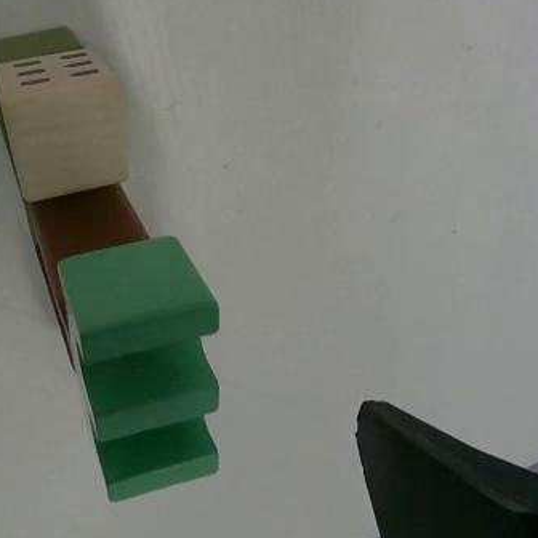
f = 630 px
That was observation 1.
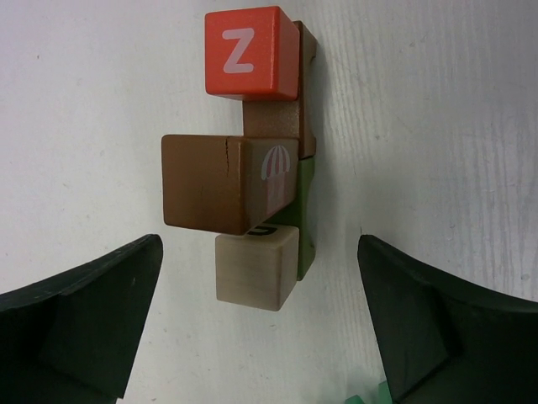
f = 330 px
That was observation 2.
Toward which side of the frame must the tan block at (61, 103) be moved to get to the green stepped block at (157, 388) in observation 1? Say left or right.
right
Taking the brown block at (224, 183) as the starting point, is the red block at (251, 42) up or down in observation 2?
up
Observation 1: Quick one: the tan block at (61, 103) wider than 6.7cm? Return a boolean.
false
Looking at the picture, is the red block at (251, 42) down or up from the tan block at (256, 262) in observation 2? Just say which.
up
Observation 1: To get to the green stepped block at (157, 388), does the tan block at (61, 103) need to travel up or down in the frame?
down
